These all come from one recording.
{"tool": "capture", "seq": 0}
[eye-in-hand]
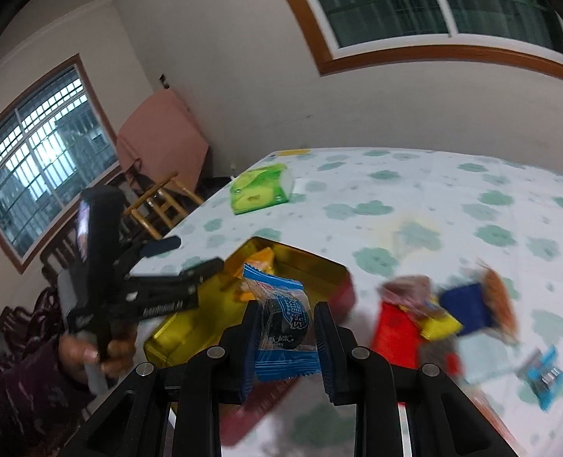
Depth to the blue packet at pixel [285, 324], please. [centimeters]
About 11.2 cm
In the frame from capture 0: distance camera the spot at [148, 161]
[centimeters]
About 192.9 cm
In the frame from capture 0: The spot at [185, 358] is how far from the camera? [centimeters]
About 27.4 cm
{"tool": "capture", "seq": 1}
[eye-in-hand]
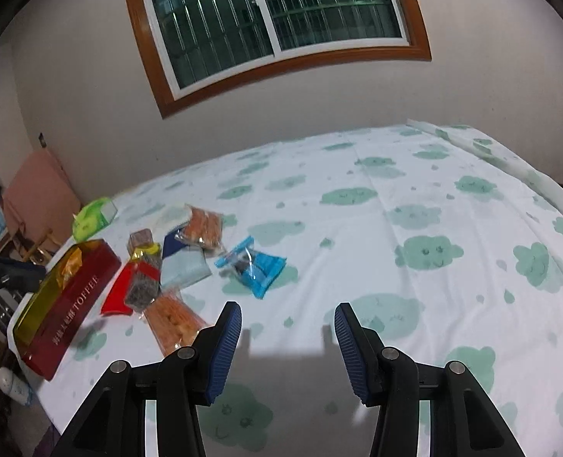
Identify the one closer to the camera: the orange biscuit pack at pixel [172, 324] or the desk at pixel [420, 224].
The orange biscuit pack
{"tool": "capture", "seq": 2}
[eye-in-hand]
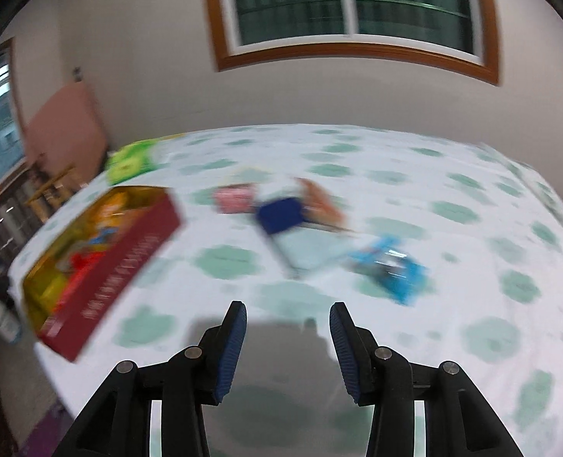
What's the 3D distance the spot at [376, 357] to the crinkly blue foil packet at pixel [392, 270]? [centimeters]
About 11.5 cm
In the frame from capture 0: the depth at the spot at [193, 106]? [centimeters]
About 207.2 cm
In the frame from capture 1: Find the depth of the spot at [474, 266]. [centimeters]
About 15.0 cm
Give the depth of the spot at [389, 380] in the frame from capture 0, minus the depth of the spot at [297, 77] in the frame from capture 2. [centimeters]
-101.3 cm
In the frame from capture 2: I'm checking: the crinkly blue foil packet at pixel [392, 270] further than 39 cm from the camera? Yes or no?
No
